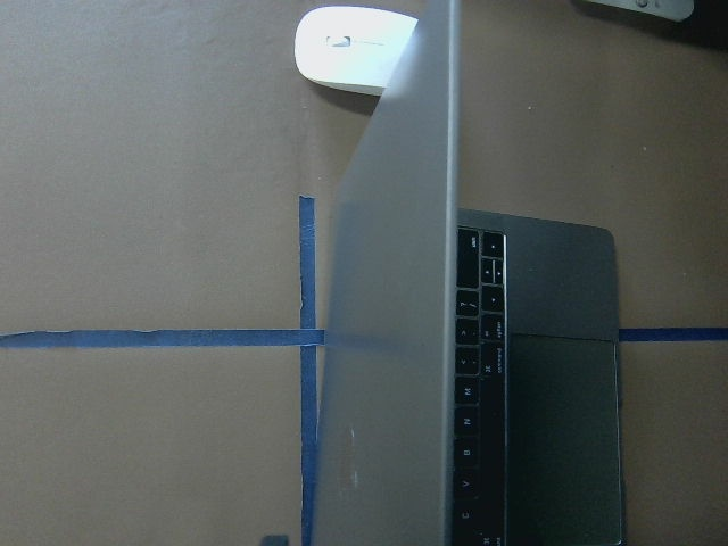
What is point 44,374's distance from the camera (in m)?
0.288

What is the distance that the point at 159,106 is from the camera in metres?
0.329

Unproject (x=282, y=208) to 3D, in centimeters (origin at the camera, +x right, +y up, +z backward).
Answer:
(-5.2, 4.3, -34.0)

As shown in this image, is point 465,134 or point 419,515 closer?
point 419,515

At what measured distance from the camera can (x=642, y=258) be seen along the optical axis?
402 mm

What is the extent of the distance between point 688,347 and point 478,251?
0.622 feet

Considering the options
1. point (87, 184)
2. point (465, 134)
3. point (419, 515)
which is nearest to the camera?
point (419, 515)

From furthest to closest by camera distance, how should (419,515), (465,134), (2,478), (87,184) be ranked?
(465,134)
(87,184)
(2,478)
(419,515)

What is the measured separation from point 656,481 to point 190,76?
1.379ft

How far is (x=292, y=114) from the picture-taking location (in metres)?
0.352

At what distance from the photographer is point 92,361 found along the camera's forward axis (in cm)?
29.6

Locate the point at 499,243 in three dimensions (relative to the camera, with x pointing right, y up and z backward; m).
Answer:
(0.093, 0.021, -0.360)

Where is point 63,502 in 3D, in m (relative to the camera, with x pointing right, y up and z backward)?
(-0.161, -0.122, -0.281)

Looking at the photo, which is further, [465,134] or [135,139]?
[465,134]

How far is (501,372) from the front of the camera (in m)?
0.341

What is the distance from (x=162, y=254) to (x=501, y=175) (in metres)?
0.237

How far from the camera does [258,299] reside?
0.326 m

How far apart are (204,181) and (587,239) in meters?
0.271

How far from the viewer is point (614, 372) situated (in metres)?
0.371

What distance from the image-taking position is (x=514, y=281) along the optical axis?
359 millimetres

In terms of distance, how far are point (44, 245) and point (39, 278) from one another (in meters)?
0.019

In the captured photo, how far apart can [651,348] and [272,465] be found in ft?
0.930

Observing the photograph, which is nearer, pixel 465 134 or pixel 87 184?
pixel 87 184
